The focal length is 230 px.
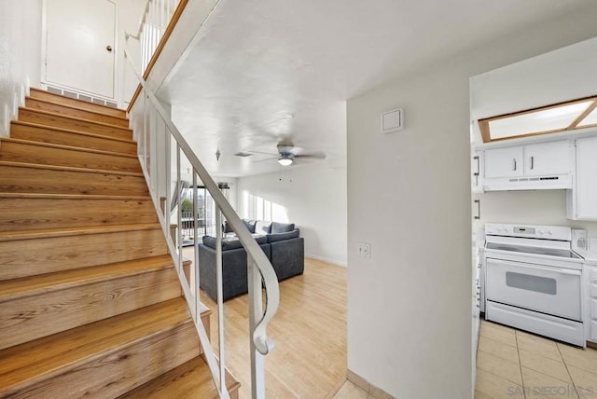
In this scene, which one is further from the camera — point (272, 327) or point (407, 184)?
point (272, 327)

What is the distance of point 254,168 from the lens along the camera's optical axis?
5898mm

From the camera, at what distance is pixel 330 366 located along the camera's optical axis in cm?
198

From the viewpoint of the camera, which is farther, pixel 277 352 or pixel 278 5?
pixel 277 352

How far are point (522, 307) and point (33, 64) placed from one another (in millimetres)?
5978

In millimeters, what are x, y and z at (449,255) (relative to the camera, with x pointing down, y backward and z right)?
(332, -1341, 887)

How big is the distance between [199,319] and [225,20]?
1.39 metres

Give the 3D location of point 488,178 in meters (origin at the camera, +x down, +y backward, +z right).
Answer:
(-0.27, -2.89, 2.41)

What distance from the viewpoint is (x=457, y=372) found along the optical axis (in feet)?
4.31

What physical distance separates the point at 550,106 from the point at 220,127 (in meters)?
2.85

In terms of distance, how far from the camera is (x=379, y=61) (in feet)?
4.31

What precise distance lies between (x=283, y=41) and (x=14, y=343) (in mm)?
1763

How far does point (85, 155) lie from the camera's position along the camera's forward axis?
6.34 ft

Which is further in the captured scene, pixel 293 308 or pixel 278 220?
pixel 278 220

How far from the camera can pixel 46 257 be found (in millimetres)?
1181

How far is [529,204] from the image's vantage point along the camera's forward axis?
113 inches

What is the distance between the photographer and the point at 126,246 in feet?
4.69

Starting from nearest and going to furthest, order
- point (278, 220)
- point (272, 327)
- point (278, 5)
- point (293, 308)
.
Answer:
1. point (278, 5)
2. point (272, 327)
3. point (293, 308)
4. point (278, 220)

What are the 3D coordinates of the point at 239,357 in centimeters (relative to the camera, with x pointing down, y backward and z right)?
(145, -209, -54)

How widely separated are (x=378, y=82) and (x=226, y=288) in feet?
10.4

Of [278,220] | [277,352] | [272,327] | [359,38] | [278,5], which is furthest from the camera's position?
[278,220]

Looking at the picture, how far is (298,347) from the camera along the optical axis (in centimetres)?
225

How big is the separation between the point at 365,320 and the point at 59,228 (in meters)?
2.09
